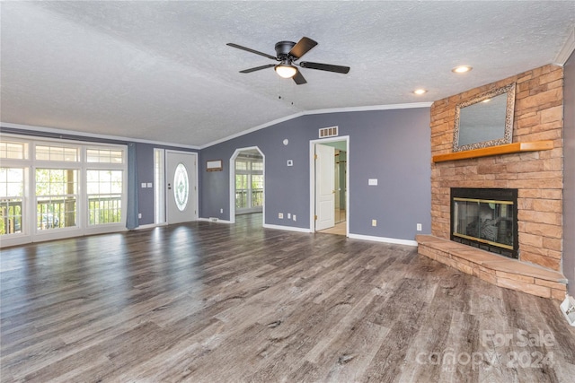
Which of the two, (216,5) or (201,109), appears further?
(201,109)

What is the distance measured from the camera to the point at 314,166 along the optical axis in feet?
20.4

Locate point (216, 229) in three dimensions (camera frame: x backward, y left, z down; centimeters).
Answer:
(-690, 177, 95)

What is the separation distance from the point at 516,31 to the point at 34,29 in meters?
4.58

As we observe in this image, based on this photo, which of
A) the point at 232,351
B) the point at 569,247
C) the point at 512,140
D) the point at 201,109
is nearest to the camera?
the point at 232,351

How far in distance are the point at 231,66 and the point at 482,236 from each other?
164 inches

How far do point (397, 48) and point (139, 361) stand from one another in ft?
11.8

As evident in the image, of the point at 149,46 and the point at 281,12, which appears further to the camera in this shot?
the point at 149,46

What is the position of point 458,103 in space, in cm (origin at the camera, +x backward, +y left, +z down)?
(-425, -264, -136)

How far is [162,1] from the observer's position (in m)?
2.27

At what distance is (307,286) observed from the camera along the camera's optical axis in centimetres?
308

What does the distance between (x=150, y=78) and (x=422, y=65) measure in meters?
3.67

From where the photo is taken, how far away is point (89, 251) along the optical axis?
4680mm

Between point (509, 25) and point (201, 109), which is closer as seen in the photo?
point (509, 25)

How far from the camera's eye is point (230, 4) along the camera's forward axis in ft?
7.51

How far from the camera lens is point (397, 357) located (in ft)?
6.03

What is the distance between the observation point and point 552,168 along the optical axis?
301 cm

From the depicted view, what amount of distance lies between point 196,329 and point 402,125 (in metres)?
4.64

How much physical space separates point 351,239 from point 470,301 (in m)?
2.92

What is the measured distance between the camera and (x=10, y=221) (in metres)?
5.21

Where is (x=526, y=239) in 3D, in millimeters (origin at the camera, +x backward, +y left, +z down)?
(-3248, -2822, 572)

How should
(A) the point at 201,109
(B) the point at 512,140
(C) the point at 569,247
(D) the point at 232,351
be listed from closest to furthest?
(D) the point at 232,351
(C) the point at 569,247
(B) the point at 512,140
(A) the point at 201,109

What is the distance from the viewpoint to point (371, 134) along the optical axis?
536cm
